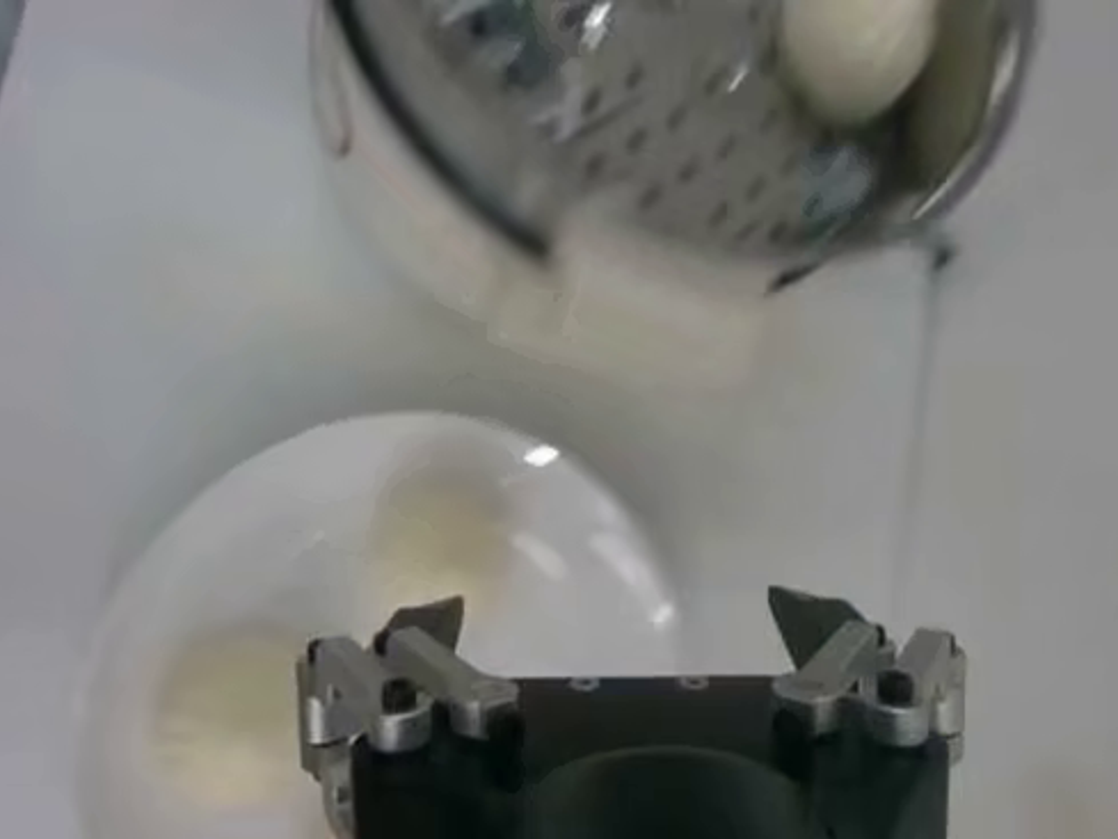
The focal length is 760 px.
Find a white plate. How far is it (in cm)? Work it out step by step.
Position in the image: (257, 577)
Edge pixels: (80, 744), (608, 497)
Apparent size = sqrt((608 - 80)**2 + (744 - 497)**2) = 583 px
True size ~ 29.1 cm
Depth = focal length * true size / apparent size = 760 * 29.1 / 583 = 37.9 cm
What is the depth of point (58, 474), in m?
0.358
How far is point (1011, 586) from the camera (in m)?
0.516
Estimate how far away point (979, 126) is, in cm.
31.4
